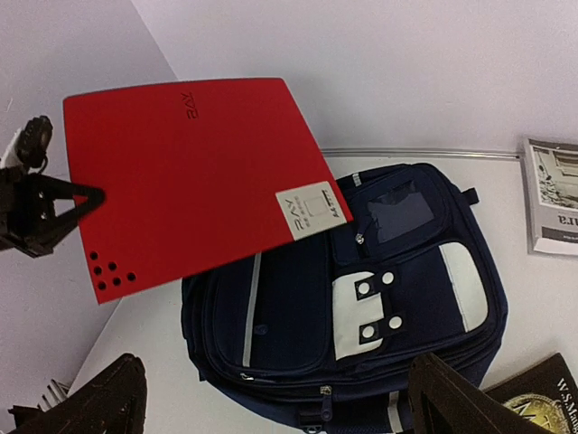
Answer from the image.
Query: If a tag for the gripper must sit beside it facing the red notebook, should it go on the gripper's right or left side?
Result: Left.
Query: Viewing the camera frame through a mirror by mistake, on which side of the gripper would the red notebook seem to be, left or right?
Result: Right.
